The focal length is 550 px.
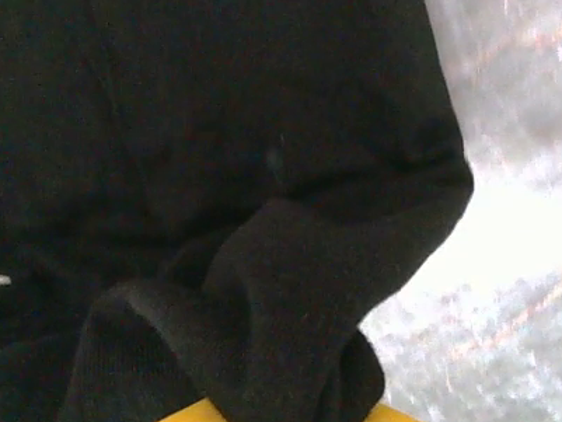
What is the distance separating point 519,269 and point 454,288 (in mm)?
26

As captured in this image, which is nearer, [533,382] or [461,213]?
[461,213]

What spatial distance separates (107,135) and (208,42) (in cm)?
6.1

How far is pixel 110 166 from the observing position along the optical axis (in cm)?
23.5

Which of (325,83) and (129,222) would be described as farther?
(129,222)

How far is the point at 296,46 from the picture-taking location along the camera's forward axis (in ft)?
0.643

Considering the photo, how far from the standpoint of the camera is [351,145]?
205 millimetres

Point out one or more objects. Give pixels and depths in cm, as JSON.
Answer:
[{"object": "cloth", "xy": [149, 53], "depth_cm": 21.1}]

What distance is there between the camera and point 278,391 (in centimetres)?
8.2

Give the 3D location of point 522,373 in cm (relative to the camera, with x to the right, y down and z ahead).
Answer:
(10.4, 7.0, 23.4)

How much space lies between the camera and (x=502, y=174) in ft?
0.663

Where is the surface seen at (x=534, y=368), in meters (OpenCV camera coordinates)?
(0.109, 0.067, 0.232)

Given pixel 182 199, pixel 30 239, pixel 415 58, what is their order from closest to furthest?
1. pixel 415 58
2. pixel 182 199
3. pixel 30 239

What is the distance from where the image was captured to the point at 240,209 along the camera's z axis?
0.736 ft

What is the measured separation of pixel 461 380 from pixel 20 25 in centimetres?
24.2

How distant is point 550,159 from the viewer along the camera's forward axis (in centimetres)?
19.6

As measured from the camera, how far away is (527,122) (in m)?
0.193

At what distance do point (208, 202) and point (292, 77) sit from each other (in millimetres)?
62
